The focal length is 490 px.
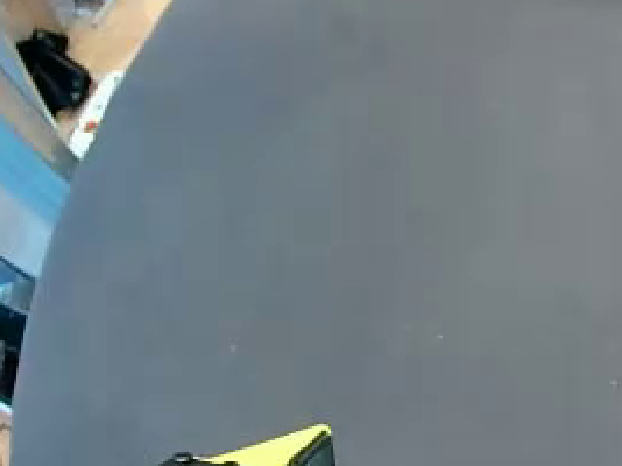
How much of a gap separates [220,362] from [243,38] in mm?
307

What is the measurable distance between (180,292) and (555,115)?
33.7cm

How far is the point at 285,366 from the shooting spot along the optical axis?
1.106 feet

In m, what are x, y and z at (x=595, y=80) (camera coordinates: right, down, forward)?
(0.243, -0.144, 0.370)

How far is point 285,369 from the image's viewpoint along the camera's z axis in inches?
13.25

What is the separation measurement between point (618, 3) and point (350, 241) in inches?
14.90

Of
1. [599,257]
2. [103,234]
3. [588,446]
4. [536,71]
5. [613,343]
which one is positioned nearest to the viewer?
[588,446]

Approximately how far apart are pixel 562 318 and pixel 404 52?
0.272 meters

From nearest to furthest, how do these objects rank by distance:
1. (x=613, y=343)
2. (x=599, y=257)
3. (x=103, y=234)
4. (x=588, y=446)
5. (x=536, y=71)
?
1. (x=588, y=446)
2. (x=613, y=343)
3. (x=599, y=257)
4. (x=536, y=71)
5. (x=103, y=234)

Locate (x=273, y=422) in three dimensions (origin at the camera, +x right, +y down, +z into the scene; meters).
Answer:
(-0.033, 0.127, 0.325)

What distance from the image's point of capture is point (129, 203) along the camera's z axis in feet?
1.394

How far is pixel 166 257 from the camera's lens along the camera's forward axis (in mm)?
394

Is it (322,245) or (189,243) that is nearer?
(322,245)

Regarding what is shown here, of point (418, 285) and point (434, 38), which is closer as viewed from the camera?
point (418, 285)

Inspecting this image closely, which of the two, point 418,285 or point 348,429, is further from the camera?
point 418,285

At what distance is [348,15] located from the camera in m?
0.456

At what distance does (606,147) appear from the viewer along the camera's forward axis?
0.342m

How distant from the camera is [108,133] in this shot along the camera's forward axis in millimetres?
466

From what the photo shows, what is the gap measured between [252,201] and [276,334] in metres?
0.107

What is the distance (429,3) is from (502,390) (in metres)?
0.367

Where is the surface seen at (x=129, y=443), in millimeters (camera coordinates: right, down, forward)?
(-157, 153, 344)

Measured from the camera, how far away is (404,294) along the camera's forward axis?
0.336 meters

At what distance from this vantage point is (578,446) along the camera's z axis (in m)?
0.266
